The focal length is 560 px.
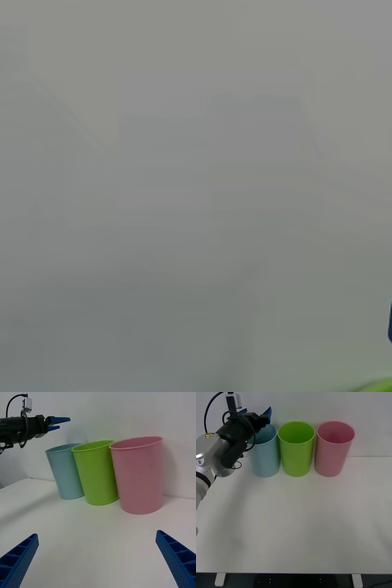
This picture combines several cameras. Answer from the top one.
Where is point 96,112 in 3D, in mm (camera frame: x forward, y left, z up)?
(172, 31, 26)

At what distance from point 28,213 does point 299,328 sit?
125 mm

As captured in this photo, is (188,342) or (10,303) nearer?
(10,303)

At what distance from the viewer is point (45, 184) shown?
17.7 centimetres

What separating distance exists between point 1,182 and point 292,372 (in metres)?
0.152

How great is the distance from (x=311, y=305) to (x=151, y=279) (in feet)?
0.238

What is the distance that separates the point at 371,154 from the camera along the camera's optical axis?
209mm

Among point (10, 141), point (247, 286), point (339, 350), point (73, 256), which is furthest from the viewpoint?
point (339, 350)

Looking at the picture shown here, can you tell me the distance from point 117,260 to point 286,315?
0.079 meters

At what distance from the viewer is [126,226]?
19.2cm

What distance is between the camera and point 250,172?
0.196m

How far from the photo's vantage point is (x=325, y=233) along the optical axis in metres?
0.219

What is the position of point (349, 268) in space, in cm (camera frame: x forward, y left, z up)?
(23.1, -6.3, -3.0)

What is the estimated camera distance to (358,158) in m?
0.207

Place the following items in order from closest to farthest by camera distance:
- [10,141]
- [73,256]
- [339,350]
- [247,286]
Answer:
1. [10,141]
2. [73,256]
3. [247,286]
4. [339,350]

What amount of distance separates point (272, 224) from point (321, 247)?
2.5 cm

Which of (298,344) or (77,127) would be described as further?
(298,344)

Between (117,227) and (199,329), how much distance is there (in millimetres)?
60

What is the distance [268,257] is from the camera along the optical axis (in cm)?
21.6

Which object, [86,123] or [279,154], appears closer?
[86,123]

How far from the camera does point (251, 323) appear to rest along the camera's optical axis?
23.0 centimetres

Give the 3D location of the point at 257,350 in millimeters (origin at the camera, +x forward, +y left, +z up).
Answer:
(237, -26, -64)

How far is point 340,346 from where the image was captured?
0.250m
